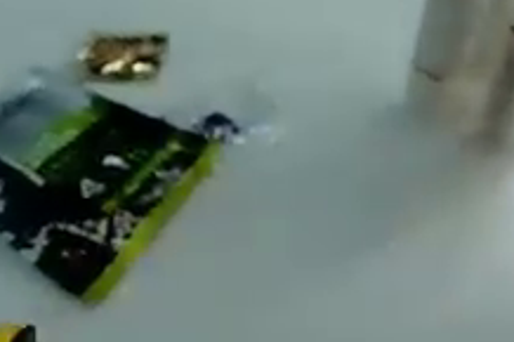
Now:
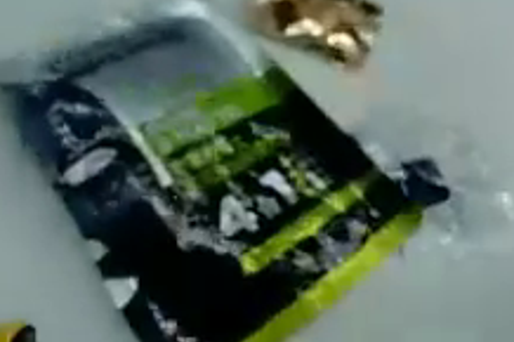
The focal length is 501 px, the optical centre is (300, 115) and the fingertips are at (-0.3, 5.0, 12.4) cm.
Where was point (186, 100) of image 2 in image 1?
[43, 135]
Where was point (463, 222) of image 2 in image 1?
[255, 140]
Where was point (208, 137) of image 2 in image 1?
[62, 150]
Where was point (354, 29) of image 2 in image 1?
[148, 57]
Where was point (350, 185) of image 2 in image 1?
[166, 144]
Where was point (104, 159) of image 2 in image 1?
out of view
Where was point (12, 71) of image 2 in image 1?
out of view
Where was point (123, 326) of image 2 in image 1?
[38, 273]
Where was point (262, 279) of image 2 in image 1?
[119, 215]
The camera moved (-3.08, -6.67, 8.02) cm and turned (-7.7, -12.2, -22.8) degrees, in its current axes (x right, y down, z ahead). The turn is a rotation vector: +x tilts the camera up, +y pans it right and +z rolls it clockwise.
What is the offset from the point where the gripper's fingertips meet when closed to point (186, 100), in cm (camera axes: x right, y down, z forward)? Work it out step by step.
In image 1: (43, 135)
Lens distortion: too large to triangulate
Depth ≈ 20.4 cm
Right of the camera = (x - centre x) * depth / focal length = (186 - 300) * 20.4 / 501 = -4.6 cm
Down from the camera = (y - centre y) * depth / focal length = (100 - 115) * 20.4 / 501 = -0.6 cm
From the fingertips = (right, down, depth) - fingertips = (-4.6, -0.6, 20.4) - (-0.3, 5.0, 12.4) = (-4.3, -5.6, 8.0) cm
Would closing now pinch that exact spot? no
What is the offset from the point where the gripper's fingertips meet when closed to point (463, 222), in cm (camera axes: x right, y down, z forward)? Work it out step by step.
In image 1: (255, 140)
Lens distortion: significant, but it mostly cancels in the depth
With the camera's turn undone = (255, 140) rotated by (7.7, 12.2, 22.8) degrees = (367, 76)
Disparity in y = 76 - 222 = -146 px
Pixels from centre = 76 - 115 = -39 px
Depth = (focal length * move down - pixels from centre * move ahead) / disparity = (501 * (-6.67) - (-39) * 8.02) / (-146) = (-3341.67 - (-312.78)) / (-146) = -3028.89 / (-146) = 20.7 cm
Right of the camera ≈ 7.1 cm
Down from the camera ≈ 4.7 cm
From the fingertips = (right, down, depth) - fingertips = (7.1, 4.7, 20.7) - (-0.3, 5.0, 12.4) = (7.4, -0.3, 8.3) cm
Would closing now pinch that exact spot? no
